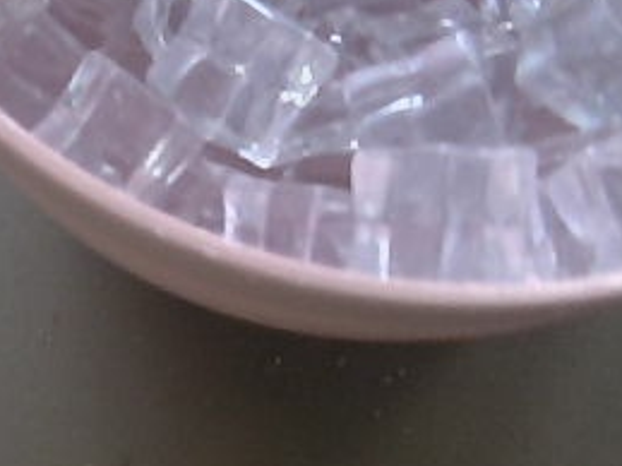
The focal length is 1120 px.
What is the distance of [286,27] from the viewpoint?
0.207 metres

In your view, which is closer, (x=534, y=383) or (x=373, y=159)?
(x=373, y=159)

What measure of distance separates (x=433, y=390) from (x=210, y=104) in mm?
88

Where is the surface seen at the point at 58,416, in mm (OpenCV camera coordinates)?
(-54, 39, 234)

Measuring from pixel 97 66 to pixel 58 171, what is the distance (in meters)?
0.048

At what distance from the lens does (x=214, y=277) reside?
0.166 metres

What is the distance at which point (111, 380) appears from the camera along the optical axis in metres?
0.240

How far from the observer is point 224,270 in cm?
15.9

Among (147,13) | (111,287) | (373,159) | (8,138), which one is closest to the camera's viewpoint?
(8,138)

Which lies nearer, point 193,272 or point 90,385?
point 193,272

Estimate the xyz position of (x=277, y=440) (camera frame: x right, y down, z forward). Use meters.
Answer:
(-0.007, 0.045, 0.241)

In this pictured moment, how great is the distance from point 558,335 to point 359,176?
0.098m

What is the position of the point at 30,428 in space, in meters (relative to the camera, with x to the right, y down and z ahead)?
(-0.060, 0.042, 0.232)

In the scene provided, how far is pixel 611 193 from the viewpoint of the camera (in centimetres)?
18.4

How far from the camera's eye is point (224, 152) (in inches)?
8.13

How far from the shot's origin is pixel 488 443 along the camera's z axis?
9.84 inches

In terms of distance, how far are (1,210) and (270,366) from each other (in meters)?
0.071

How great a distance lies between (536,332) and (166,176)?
0.107m

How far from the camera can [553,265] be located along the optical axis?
18.1 centimetres

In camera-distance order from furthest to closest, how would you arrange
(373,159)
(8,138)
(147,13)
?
(147,13) → (373,159) → (8,138)

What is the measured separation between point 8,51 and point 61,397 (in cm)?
7.7

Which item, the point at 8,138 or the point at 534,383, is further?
the point at 534,383

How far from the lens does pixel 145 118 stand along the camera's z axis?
19.4 cm
